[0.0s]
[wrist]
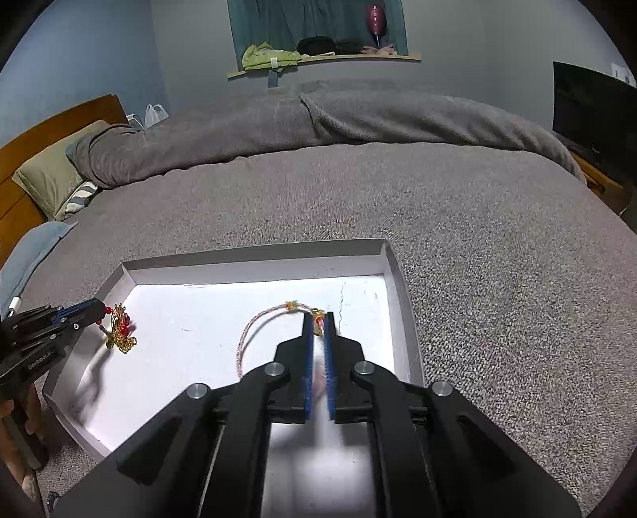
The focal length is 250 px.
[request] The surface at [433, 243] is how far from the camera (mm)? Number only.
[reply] 218
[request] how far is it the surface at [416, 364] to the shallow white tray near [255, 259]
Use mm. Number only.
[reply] 144
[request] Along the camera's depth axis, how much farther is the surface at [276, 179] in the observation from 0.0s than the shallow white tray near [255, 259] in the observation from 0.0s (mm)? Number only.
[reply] 203
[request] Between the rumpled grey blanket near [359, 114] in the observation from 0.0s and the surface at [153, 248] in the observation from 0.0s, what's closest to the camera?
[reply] surface at [153, 248] in the observation from 0.0s
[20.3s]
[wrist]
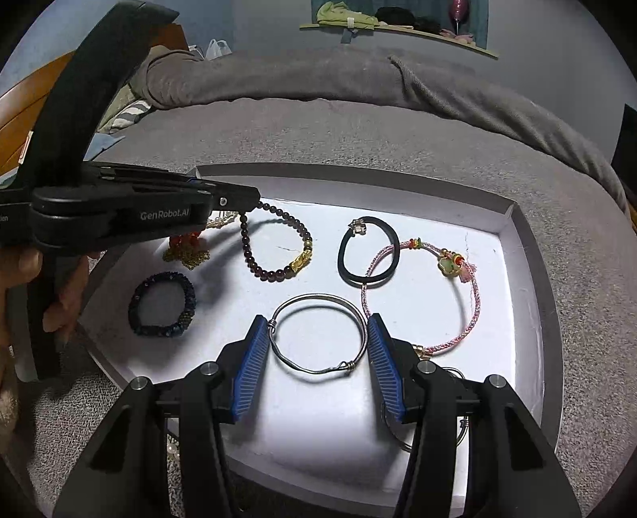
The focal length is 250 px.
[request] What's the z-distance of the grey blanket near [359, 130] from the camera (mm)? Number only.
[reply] 338
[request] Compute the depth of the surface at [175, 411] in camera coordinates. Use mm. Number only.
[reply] 61
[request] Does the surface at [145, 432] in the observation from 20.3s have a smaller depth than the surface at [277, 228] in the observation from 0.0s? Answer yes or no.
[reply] Yes
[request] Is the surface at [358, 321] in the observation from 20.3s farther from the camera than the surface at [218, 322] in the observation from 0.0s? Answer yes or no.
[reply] No
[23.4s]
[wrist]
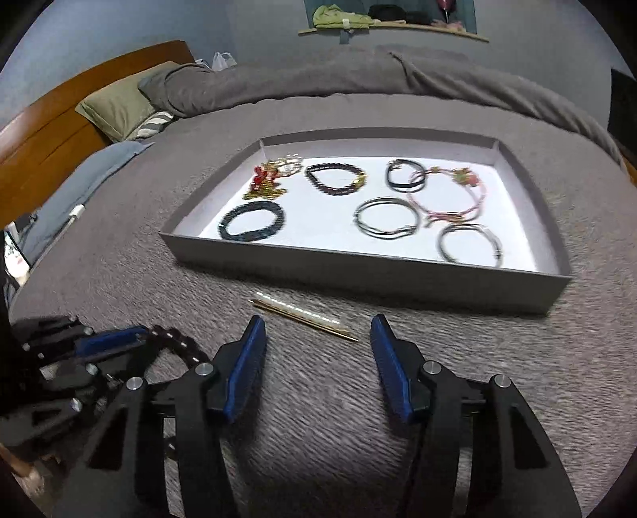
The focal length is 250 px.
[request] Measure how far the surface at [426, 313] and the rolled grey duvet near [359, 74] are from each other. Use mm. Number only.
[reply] 661
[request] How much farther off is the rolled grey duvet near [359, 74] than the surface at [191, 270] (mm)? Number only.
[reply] 340
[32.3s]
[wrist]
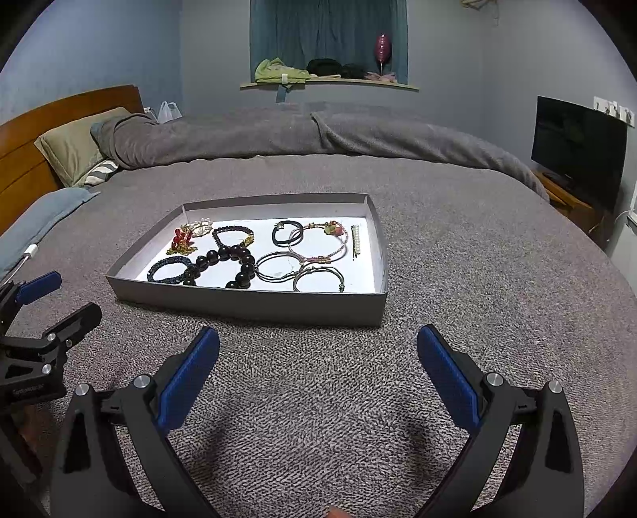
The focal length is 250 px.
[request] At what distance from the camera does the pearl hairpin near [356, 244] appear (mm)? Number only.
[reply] 279
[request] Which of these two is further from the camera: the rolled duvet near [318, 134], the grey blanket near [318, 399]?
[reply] rolled duvet
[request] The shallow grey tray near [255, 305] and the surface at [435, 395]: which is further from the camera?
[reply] shallow grey tray near [255, 305]
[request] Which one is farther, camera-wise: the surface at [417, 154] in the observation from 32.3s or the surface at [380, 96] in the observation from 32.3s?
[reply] surface at [380, 96] in the observation from 32.3s
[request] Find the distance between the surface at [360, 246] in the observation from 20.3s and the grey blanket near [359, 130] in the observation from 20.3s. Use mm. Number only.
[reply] 255
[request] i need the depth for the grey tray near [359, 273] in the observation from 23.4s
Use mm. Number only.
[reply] 125
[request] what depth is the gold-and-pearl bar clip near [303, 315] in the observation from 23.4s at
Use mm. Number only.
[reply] 135
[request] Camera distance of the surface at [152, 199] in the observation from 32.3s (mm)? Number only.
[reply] 478
